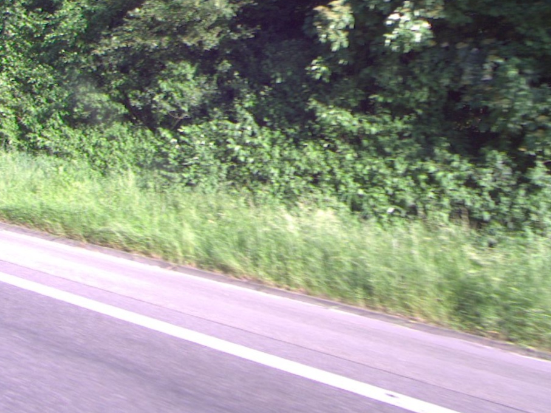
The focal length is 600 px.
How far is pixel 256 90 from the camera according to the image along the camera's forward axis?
1347cm

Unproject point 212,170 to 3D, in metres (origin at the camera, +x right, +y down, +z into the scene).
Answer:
(-1.37, -0.76, 12.95)

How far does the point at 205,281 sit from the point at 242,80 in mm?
6294

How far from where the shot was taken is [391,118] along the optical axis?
11736 mm

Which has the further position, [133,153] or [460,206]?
[133,153]

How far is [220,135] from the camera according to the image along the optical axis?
13162mm

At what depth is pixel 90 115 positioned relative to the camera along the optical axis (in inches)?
640

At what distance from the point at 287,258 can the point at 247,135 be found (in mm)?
4700

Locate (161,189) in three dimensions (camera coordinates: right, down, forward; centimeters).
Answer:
(-266, -37, 1369)

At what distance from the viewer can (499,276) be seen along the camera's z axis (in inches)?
301

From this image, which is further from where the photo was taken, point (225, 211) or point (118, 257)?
point (225, 211)

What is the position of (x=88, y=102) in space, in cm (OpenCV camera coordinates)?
(-483, -258, 1504)

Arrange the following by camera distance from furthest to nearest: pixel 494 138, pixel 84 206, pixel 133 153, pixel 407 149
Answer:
pixel 133 153 > pixel 494 138 > pixel 407 149 > pixel 84 206

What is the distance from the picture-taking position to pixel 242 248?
944cm

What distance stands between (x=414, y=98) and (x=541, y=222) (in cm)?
307

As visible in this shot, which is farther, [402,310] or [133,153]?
[133,153]

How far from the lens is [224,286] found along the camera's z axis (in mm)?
8664

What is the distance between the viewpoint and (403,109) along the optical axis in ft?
39.0

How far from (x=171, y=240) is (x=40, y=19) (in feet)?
34.6

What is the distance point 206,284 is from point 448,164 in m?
6.28

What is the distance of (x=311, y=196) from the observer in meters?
12.2

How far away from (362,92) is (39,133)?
9.33 metres

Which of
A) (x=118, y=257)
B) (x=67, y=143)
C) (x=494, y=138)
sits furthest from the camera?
(x=67, y=143)
